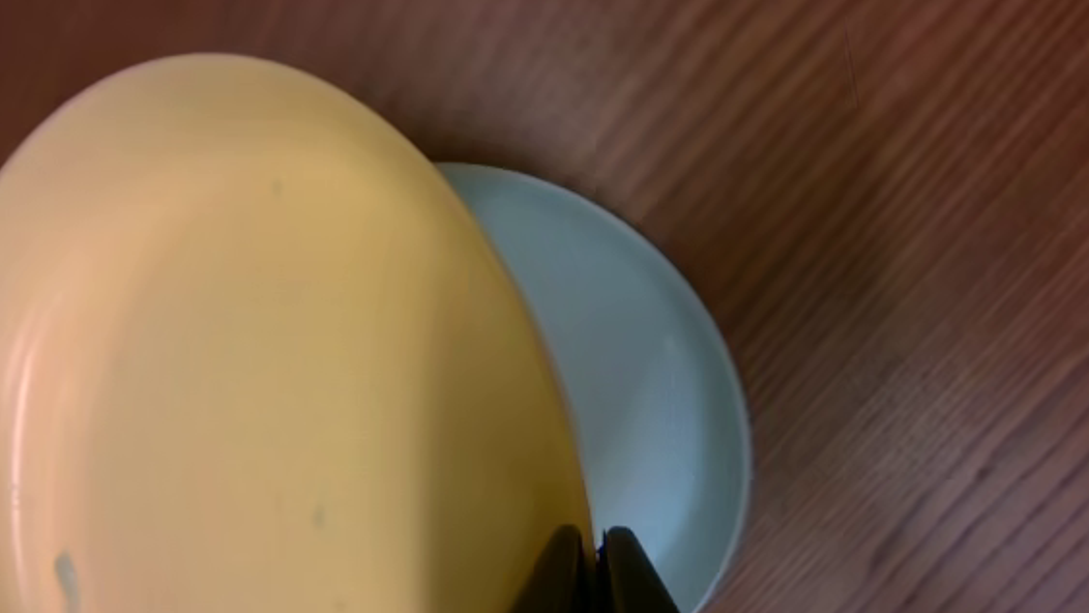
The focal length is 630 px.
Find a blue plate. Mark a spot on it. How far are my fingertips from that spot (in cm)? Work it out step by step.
Where the fingertips would meet: pixel (588, 560), depth ≈ 9.5 cm
Blue plate: pixel (643, 389), depth ≈ 20.9 cm
Ahead = object depth − fingertip depth = 20.9 − 9.5 = 11.4 cm
Right of the fingertips ≈ 1.8 cm
Down from the fingertips ≈ -1.5 cm
Straight-line distance = √(ahead² + right² + down²) = √(11.4² + 1.8² + (-1.5)²) = 11.6 cm
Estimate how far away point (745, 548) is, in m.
0.222
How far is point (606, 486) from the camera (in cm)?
21.6
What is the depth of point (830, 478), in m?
0.214
